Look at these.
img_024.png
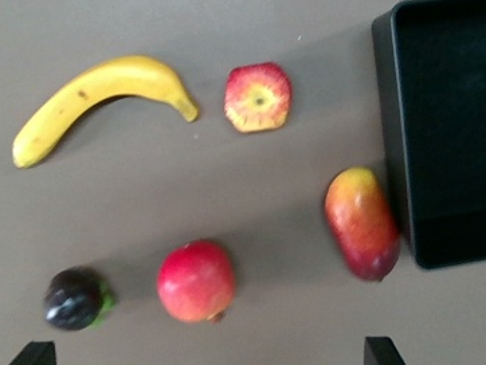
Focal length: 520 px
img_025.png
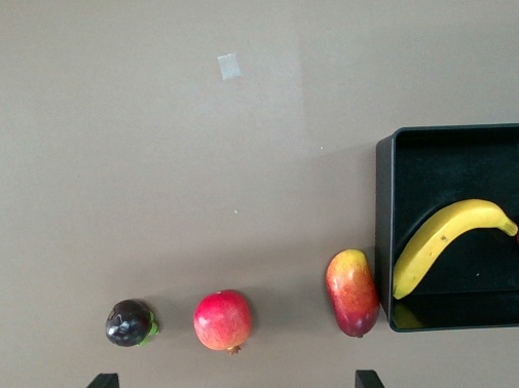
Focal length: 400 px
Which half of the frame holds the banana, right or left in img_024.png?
Left
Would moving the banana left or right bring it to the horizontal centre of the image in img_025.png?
Left
